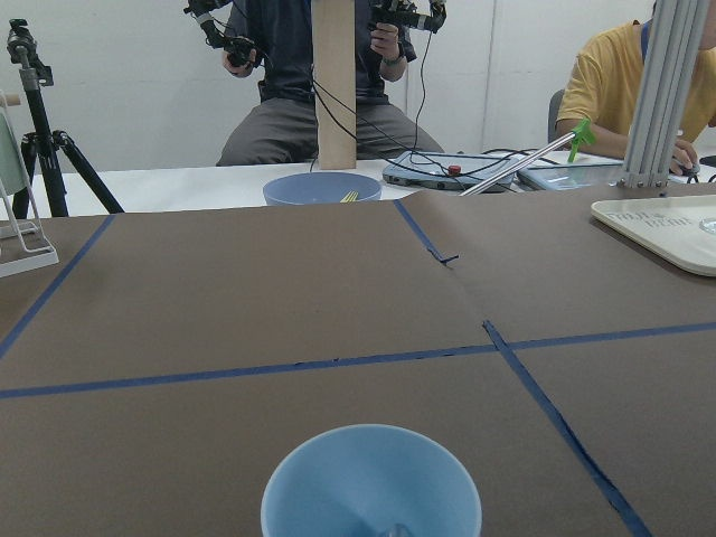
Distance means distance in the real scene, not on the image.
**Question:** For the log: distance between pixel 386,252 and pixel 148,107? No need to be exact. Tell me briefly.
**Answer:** Roughly 84 inches.

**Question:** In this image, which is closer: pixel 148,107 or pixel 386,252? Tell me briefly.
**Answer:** The nearer one is pixel 386,252.

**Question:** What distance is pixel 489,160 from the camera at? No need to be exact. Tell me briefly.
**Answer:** I'd estimate 51 inches.

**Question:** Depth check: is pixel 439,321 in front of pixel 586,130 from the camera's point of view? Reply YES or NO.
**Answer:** YES

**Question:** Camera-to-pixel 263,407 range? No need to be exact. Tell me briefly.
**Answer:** Maybe 14 inches.

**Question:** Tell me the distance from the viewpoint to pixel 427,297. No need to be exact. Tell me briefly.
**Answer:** 20 inches, roughly.

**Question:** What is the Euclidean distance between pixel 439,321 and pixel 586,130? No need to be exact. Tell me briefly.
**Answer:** Around 44 inches.

